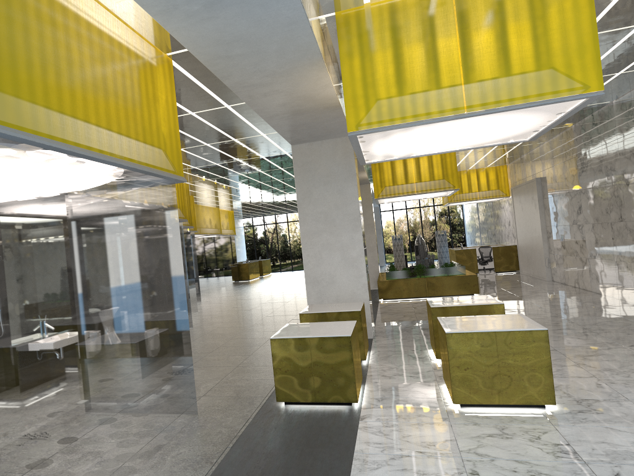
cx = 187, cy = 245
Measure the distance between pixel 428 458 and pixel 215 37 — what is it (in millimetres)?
5722

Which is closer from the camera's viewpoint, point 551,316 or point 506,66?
point 506,66

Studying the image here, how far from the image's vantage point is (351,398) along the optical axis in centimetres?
825

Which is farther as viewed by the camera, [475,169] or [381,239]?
[381,239]

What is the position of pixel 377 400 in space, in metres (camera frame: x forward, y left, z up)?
(8.55, -3.06, -2.50)

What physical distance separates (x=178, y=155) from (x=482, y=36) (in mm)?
4592

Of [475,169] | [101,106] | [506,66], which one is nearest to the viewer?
[101,106]

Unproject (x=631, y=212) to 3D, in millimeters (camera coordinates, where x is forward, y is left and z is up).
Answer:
(14953, -12529, 937)

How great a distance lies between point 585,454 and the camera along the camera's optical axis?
5899 millimetres

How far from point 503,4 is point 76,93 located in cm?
564

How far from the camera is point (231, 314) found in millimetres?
21978

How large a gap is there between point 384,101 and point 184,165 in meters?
12.2

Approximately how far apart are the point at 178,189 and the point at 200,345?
6073 millimetres

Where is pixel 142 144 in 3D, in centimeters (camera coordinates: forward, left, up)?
(743, 65, 142)

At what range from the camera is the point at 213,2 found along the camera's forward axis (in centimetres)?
579

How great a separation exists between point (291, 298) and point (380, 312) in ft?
26.4

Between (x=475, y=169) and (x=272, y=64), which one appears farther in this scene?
(x=475, y=169)

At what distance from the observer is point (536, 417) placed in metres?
7.16

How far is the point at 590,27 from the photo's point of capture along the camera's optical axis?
657 centimetres

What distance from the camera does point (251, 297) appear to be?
29.1m

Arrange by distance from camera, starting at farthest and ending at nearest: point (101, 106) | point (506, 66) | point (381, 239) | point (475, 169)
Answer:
point (381, 239)
point (475, 169)
point (506, 66)
point (101, 106)

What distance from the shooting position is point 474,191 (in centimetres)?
2955

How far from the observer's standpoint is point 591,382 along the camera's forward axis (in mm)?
8431
